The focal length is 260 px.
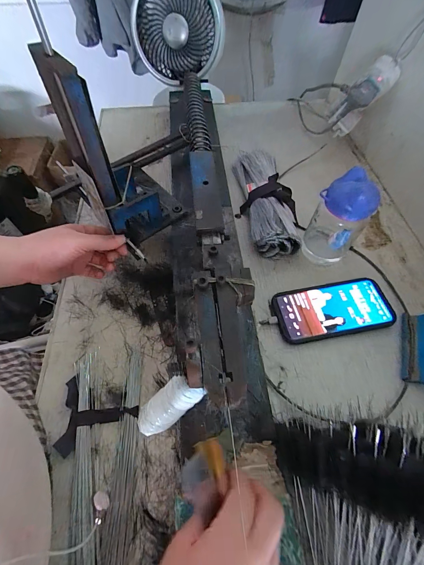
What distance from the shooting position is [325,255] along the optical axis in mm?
421

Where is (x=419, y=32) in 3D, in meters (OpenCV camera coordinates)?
(0.313, -0.378, 0.393)

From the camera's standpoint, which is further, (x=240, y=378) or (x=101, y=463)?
(x=101, y=463)

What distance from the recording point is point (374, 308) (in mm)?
375

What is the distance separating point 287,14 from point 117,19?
57.0cm

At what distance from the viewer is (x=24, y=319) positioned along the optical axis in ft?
2.15

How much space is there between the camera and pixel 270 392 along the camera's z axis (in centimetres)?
32.7

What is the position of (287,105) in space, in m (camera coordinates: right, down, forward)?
(0.188, -0.439, 0.643)

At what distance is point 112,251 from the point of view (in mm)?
351

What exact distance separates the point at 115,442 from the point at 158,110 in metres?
0.75

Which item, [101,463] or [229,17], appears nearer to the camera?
[101,463]

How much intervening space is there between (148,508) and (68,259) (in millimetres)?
288

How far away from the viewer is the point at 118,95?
1107 millimetres

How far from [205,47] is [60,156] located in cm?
95.4

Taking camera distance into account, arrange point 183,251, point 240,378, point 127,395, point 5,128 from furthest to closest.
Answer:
point 5,128
point 183,251
point 127,395
point 240,378

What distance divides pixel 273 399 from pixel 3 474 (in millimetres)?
266

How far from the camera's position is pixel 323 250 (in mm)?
427

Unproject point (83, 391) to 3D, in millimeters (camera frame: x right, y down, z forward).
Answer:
(-163, 139, 331)

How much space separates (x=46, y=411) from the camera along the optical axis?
1.031ft

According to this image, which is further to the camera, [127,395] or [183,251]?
[183,251]

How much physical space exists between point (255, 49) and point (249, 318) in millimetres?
1253

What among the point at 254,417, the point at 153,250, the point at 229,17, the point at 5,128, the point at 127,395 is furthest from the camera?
the point at 5,128

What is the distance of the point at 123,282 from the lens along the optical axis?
1.360ft
